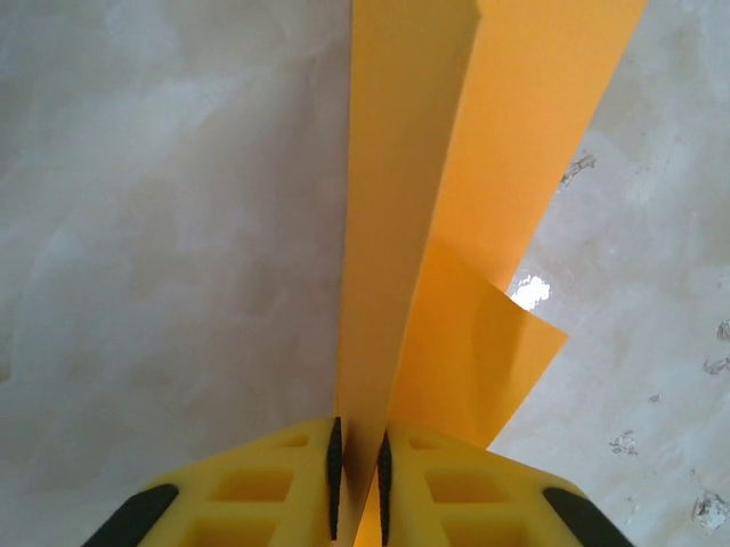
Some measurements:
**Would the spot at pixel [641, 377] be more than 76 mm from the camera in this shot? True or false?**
true

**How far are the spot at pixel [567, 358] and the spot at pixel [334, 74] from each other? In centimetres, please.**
9.4 cm

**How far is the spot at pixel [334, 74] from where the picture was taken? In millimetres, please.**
101 mm

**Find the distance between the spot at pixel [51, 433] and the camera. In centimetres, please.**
9.7 cm

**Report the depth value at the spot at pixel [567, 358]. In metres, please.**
0.120 m

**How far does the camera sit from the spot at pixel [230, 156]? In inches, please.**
3.9 in

